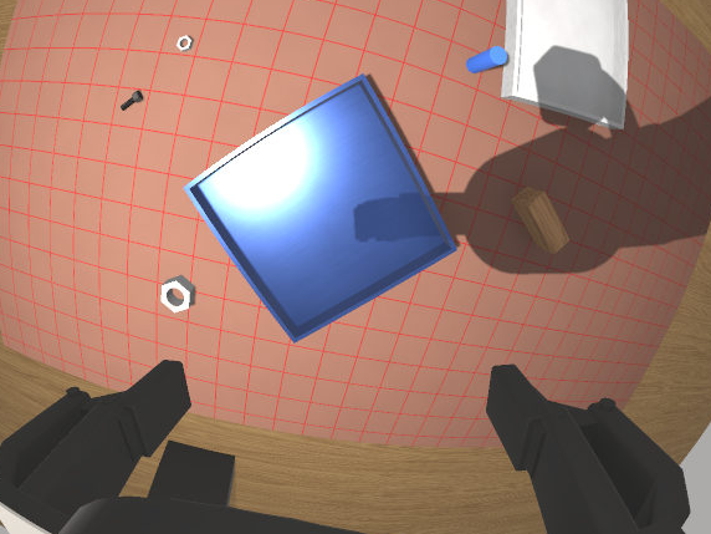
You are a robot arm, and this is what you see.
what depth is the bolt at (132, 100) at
33.2 cm
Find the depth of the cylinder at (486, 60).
31.5 cm
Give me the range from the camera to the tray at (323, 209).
40.7 cm
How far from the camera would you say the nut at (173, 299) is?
42.0 cm
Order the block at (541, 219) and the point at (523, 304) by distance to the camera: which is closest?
the block at (541, 219)
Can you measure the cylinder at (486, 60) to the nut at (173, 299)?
45.7 cm
